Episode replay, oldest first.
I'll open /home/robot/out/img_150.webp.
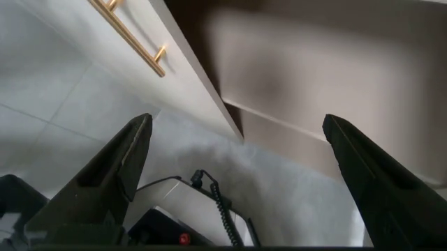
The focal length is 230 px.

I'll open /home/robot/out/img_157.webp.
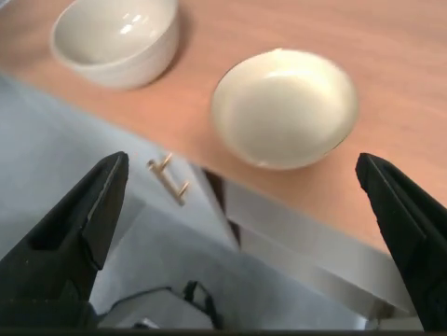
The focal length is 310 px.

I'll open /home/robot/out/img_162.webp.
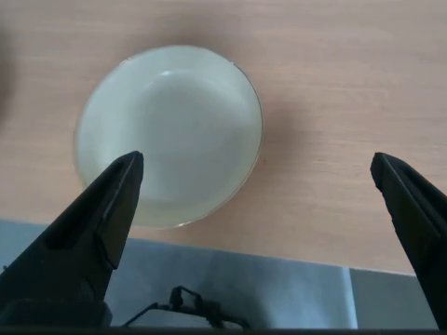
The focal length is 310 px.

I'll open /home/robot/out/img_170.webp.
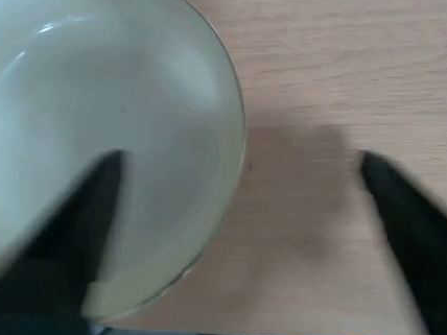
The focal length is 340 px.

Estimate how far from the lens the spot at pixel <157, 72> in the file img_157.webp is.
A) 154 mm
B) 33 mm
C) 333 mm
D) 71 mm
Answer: C
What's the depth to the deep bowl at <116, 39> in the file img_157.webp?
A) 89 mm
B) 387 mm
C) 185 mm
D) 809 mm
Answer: B
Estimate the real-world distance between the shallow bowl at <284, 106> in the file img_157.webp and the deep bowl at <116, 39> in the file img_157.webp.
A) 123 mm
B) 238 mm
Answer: B
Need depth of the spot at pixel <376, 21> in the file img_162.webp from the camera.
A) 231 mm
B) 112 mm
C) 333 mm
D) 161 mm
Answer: A
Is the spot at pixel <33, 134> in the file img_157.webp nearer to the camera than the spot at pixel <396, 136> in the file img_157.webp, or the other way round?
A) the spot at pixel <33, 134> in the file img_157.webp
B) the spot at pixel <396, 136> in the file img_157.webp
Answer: B
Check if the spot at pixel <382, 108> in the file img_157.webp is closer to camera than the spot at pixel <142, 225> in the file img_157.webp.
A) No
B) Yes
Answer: B
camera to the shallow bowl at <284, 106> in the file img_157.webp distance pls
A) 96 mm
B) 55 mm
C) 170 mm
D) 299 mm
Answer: D
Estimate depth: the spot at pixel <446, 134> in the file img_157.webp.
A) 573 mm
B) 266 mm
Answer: B
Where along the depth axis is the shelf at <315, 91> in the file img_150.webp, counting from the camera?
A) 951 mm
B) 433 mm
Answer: B
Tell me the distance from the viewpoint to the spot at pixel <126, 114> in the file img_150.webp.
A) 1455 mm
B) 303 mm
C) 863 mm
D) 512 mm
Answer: C
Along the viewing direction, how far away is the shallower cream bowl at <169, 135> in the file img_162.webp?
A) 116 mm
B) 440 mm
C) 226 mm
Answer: C
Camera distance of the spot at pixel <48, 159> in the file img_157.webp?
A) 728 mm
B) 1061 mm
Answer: A
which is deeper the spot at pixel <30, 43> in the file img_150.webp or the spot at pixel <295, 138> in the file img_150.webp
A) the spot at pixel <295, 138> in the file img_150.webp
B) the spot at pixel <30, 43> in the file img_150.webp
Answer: A
